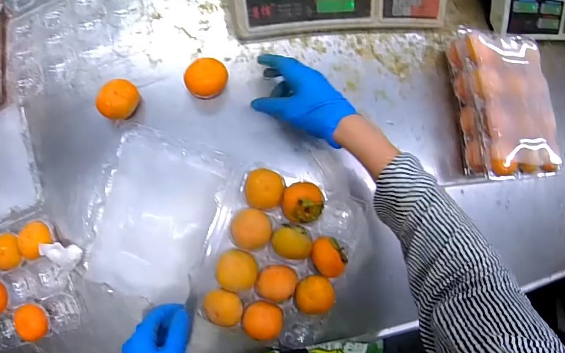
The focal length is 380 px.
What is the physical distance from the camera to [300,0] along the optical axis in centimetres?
48.2

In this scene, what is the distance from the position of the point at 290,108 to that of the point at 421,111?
0.813ft

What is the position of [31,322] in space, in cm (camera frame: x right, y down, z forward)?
(-34.4, 19.2, 40.2)

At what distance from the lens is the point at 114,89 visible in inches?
17.36

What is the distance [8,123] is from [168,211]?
0.285 metres

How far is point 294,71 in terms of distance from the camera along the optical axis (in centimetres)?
42.5

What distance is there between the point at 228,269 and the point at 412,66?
409 mm

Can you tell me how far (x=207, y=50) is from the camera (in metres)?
0.503

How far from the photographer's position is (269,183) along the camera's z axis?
0.462 m

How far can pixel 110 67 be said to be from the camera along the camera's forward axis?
18.94 inches

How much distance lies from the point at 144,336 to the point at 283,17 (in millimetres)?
442

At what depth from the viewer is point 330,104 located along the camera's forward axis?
403 mm

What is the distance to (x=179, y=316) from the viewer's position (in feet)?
1.195

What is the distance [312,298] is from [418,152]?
10.64 inches

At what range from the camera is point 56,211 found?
1.513 ft

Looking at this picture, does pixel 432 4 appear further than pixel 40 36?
Yes

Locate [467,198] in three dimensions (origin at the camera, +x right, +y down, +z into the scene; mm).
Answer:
(300, 24, 552)

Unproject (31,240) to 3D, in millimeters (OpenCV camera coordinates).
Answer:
(-329, 75, 409)

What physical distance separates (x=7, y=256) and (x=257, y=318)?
0.359 m
